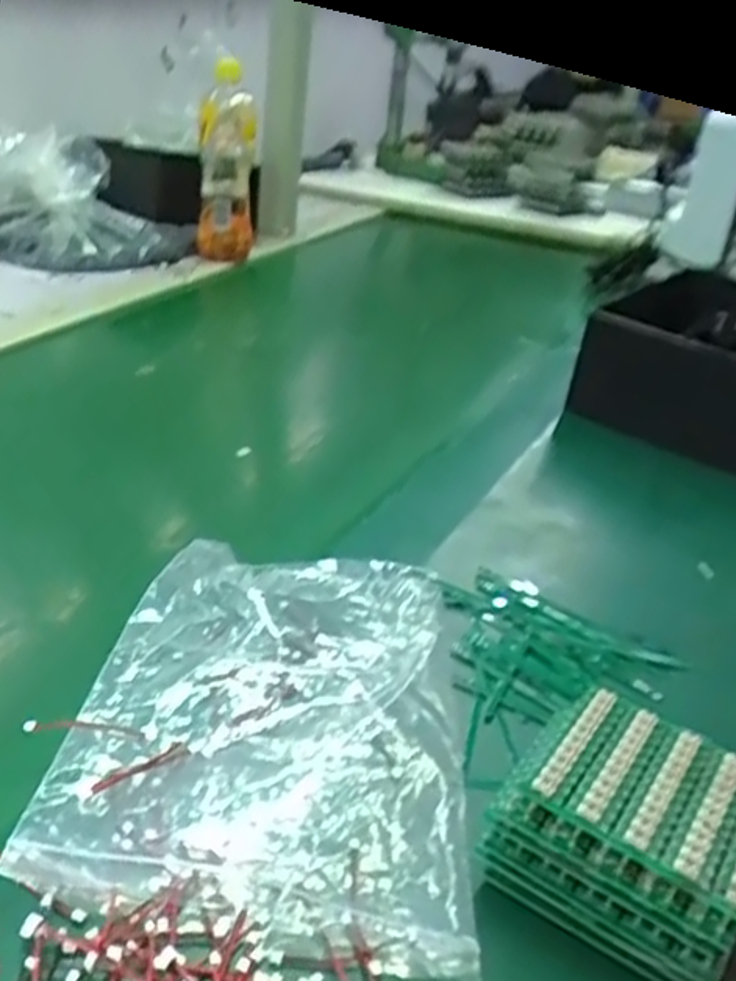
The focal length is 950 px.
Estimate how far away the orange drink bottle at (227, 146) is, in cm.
109.7
